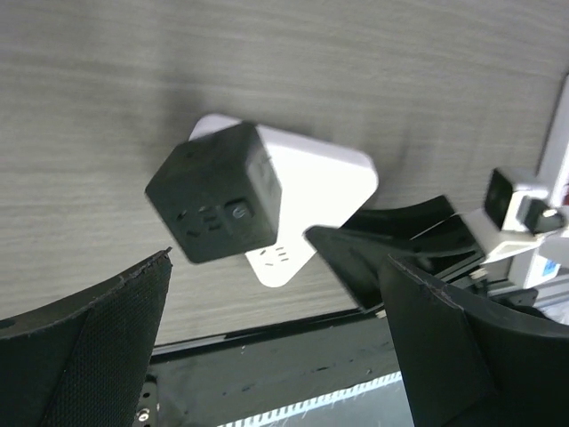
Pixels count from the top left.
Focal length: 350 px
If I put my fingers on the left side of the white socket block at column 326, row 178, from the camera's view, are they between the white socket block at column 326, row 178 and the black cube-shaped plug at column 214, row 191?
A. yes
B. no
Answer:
A
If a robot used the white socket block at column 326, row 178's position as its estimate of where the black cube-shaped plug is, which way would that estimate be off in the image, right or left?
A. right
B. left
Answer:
A
